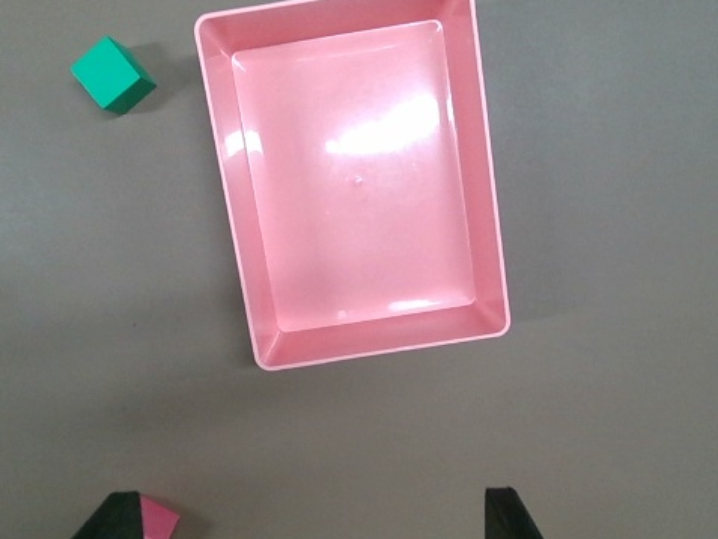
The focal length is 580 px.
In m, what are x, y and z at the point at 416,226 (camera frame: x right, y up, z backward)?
(0.061, 0.045, -0.621)

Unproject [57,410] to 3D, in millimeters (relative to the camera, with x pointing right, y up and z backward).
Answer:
(-341, -160, -649)

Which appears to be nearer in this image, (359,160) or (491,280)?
(491,280)

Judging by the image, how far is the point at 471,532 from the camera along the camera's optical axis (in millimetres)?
676

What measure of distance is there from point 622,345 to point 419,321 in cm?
23.5

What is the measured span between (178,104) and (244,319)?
0.774 ft

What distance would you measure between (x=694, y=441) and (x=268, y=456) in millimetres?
489

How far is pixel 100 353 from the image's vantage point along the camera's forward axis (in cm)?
63.9

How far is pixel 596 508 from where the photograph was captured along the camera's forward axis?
0.673 metres

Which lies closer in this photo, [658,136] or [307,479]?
[658,136]

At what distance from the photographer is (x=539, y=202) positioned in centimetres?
61.9

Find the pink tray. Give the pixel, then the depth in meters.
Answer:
(494, 276), 0.557 meters

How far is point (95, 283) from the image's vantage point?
628 mm

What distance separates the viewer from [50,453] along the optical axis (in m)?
0.657

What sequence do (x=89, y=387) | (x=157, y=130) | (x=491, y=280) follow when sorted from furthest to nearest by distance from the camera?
(x=89, y=387), (x=157, y=130), (x=491, y=280)

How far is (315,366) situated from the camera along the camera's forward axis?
64.5cm

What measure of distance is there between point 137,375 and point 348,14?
43.9 cm

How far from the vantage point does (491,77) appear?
600 millimetres
